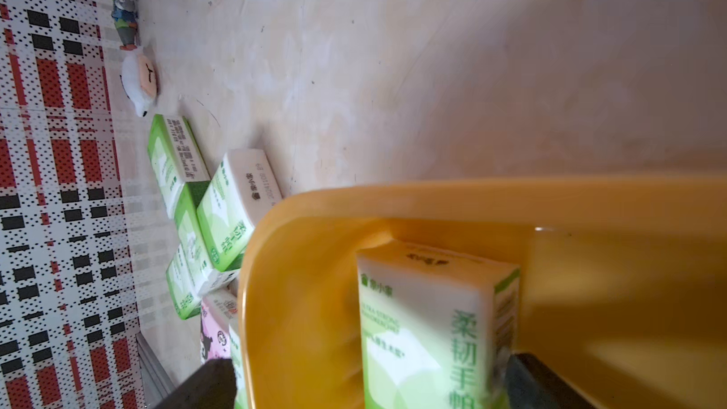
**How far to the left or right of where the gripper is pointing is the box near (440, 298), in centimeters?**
Right 2.1cm.

